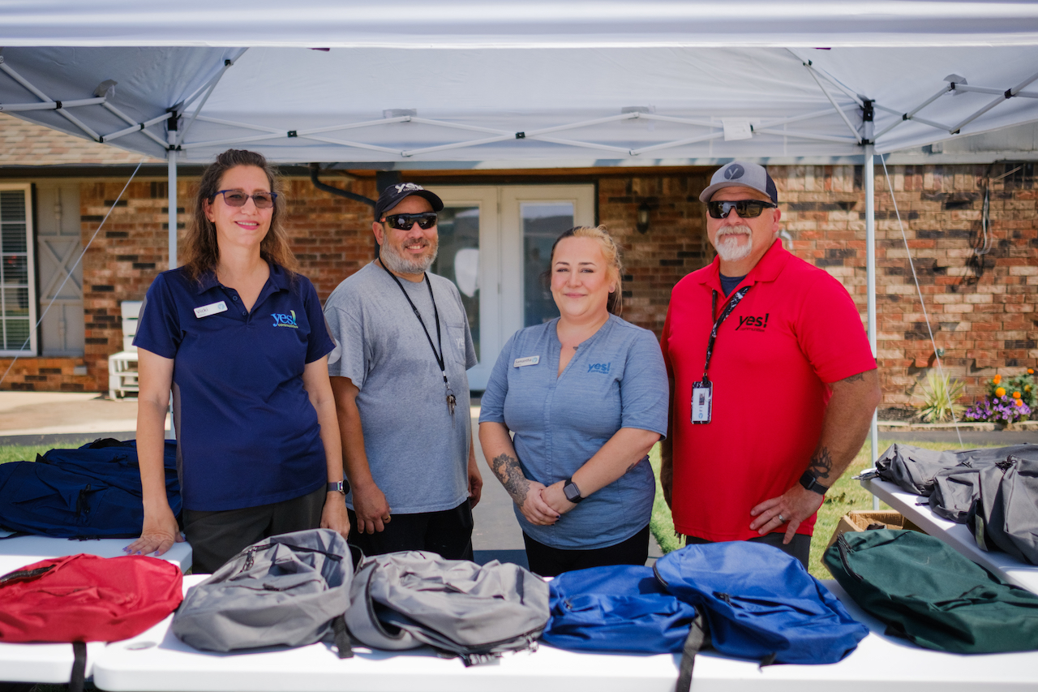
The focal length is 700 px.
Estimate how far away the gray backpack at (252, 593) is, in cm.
147.8
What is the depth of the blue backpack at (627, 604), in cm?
150.6
